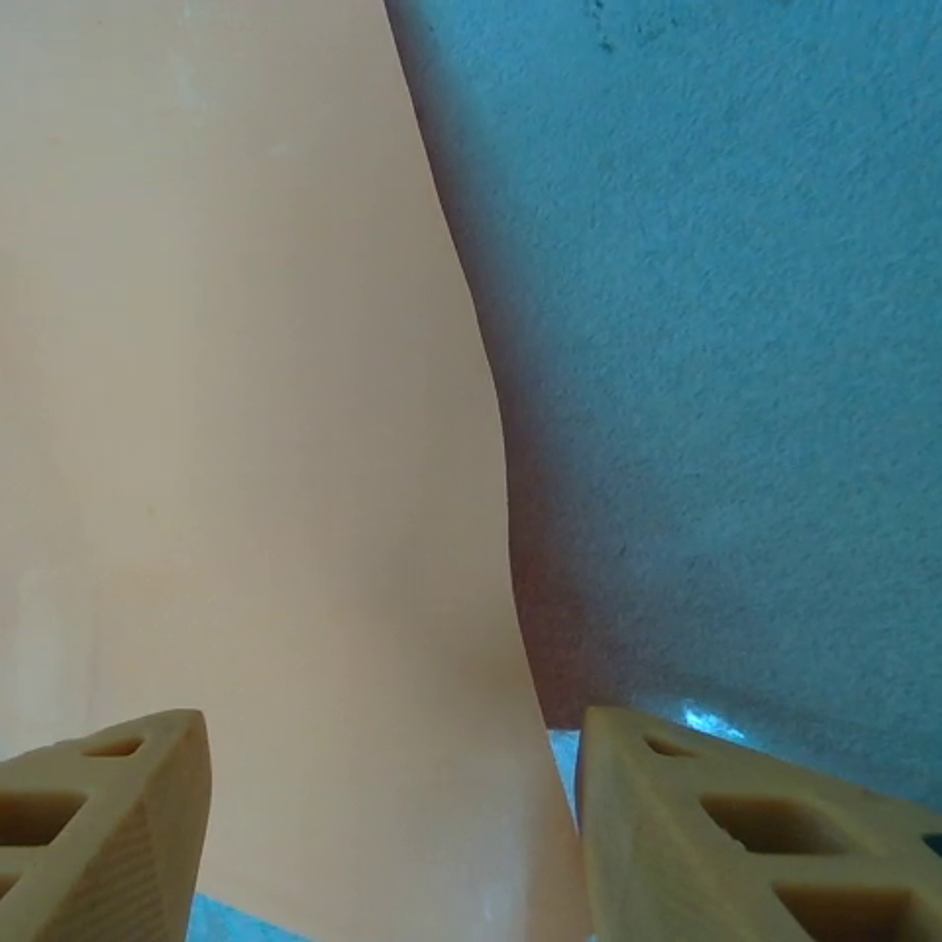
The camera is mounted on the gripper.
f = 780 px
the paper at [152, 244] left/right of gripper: left
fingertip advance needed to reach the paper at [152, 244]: 73 millimetres
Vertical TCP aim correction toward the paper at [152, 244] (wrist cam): up
